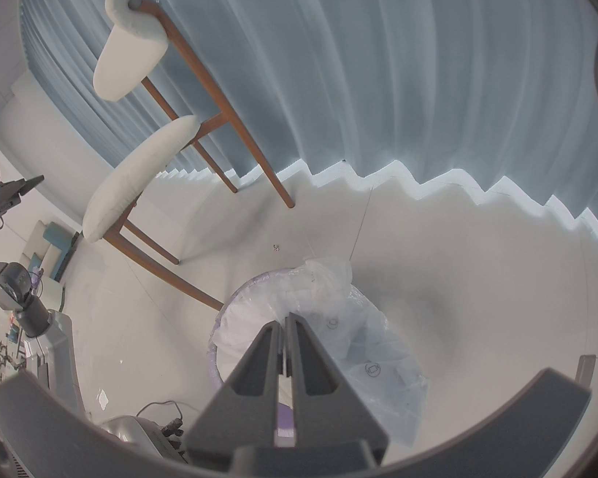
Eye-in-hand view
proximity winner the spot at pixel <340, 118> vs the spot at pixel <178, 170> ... The spot at pixel <340, 118>
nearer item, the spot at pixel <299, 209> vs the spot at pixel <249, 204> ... The spot at pixel <299, 209>
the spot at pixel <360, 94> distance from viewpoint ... 38 centimetres
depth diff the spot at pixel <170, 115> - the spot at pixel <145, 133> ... -41 centimetres
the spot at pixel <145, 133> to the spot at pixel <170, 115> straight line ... 75 centimetres
